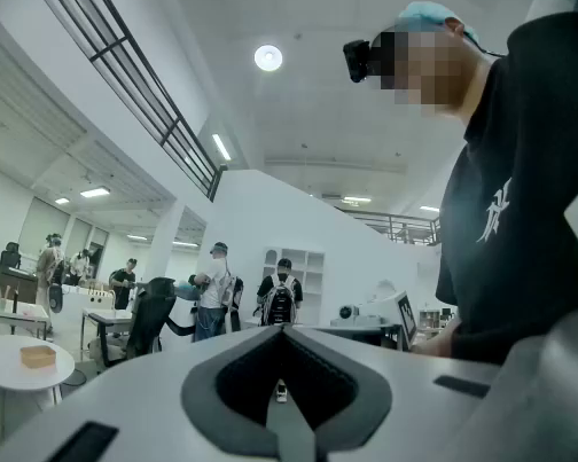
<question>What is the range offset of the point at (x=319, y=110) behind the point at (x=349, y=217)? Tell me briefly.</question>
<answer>Looks like 0.96 m.</answer>
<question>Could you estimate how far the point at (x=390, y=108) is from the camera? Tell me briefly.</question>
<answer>Roughly 3.46 m.</answer>
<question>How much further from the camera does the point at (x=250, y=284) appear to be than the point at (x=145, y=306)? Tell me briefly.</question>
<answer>Around 1.66 m deeper.</answer>
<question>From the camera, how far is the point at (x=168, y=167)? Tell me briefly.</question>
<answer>About 2.14 m.</answer>
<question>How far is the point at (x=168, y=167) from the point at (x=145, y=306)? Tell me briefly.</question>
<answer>It's about 2.04 m.</answer>
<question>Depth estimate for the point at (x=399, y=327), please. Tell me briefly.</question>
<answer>Approximately 0.15 m.</answer>
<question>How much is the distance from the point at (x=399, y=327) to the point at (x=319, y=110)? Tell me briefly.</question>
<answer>~4.99 m</answer>
